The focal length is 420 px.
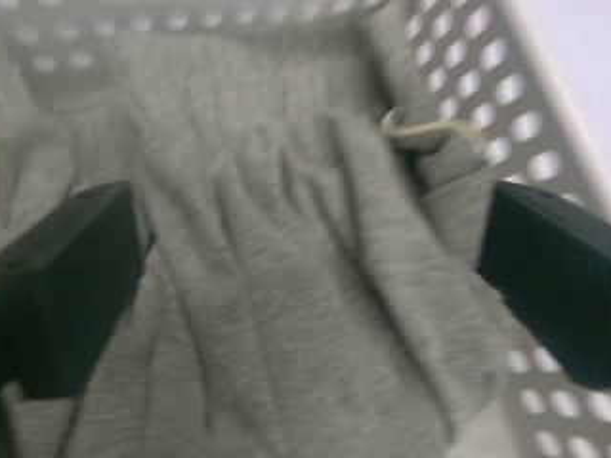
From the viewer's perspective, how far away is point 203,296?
13.0 cm

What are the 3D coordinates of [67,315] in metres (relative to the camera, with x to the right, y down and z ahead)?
(-0.038, 0.014, 0.065)

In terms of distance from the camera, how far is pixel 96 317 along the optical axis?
0.241 feet

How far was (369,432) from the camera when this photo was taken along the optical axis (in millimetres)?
131

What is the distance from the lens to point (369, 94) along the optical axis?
0.627 ft

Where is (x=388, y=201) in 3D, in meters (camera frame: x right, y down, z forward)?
(0.031, -0.010, 0.156)

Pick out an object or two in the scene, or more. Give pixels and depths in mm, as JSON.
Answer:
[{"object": "grey garment", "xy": [287, 266], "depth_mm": 138}]

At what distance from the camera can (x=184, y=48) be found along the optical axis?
0.550ft

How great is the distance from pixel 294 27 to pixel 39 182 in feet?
0.419

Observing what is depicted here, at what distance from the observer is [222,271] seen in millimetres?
133

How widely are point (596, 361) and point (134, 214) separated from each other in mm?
93

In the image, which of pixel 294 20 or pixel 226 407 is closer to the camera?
pixel 226 407

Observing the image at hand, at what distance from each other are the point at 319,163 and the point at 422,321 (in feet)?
0.239

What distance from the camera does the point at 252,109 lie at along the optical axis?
0.179m

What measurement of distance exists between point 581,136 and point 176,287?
0.133m

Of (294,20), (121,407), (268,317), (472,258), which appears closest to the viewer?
(121,407)

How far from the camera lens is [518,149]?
0.477ft

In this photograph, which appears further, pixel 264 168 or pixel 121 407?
pixel 264 168
